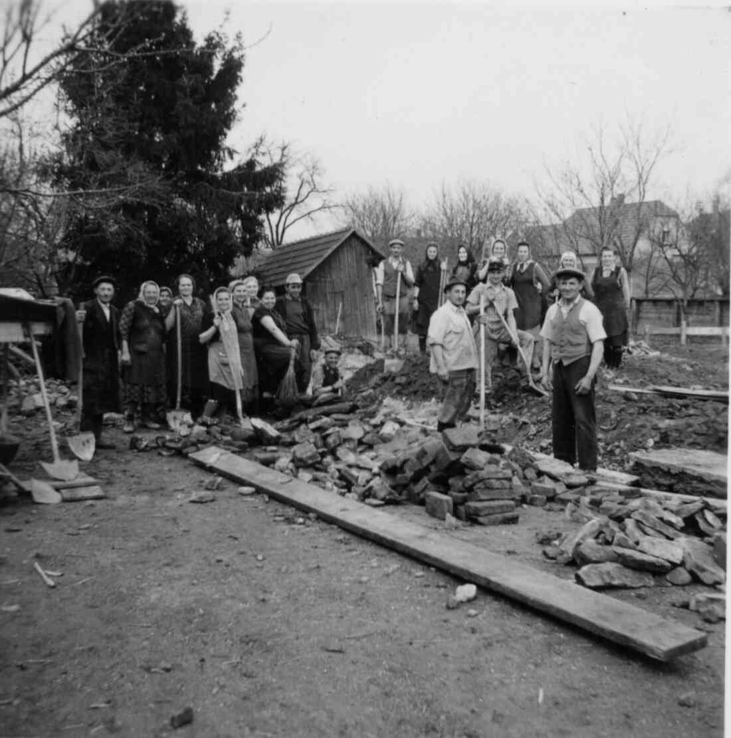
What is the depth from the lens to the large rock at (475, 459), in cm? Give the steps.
Opposite edges: (460, 459), (490, 459)
True size across the view ≈ 24.0 cm
Size in pixels = 490 − 460 = 30 px
Focal length ≈ 650 px
Depth = focal length × true size ÷ size in pixels = 650 × 24.0 ÷ 30 = 520.0 cm
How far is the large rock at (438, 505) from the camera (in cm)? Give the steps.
Opposite edges: (424, 505), (453, 505)
True size across the view ≈ 22.6 cm
Size in pixels = 453 − 424 = 29 px
Depth = focal length × true size ÷ size in pixels = 650 × 22.6 ÷ 29 = 506.6 cm
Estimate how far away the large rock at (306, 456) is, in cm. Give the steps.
Opposite edges: (292, 454), (320, 454)
True size across the view ≈ 28.2 cm
Size in pixels = 320 − 292 = 28 px
Depth = focal length × true size ÷ size in pixels = 650 × 28.2 ÷ 28 = 654.6 cm
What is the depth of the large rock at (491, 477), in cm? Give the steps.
Opposite edges: (465, 479), (512, 472)
True size across the view ≈ 37.9 cm
Size in pixels = √((512 − 465)² + (479 − 472)²) = 48 px
Depth = focal length × true size ÷ size in pixels = 650 × 37.9 ÷ 48 = 513.2 cm
